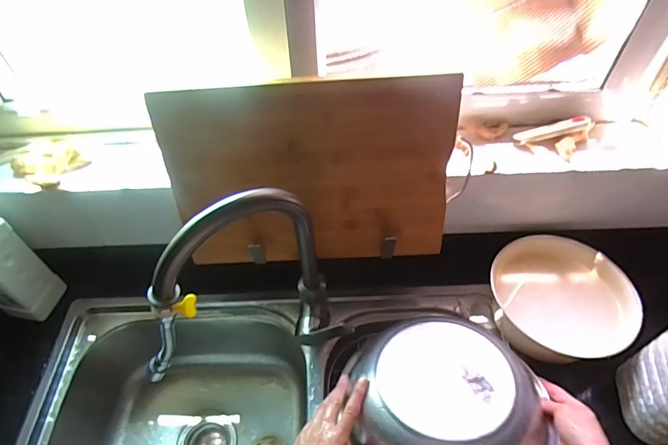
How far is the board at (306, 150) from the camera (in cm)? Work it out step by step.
Edges: (151, 126), (459, 114)
Real size ≈ 44.2 cm
Apparent size = √((459 − 151)² + (126 − 114)²) = 308 px
Focal length ≈ 420 px
Depth = focal length × real size / apparent size = 420 × 44.2 / 308 = 60.3 cm
